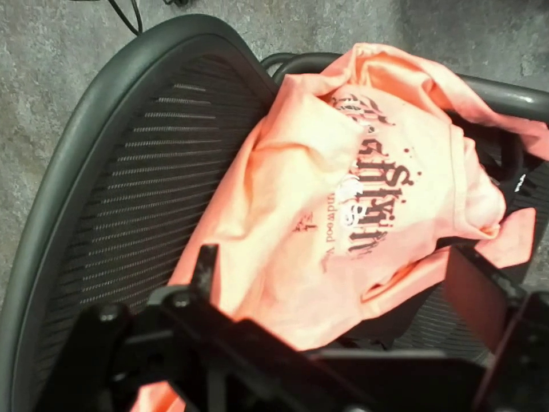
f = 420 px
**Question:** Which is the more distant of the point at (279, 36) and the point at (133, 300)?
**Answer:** The point at (279, 36).

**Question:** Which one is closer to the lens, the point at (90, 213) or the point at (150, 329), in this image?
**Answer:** The point at (150, 329).

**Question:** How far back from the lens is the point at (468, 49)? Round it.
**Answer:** Roughly 108 centimeters.

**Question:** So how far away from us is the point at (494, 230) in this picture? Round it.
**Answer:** Roughly 48 centimeters.

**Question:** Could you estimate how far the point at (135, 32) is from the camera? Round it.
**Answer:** Roughly 117 centimeters.

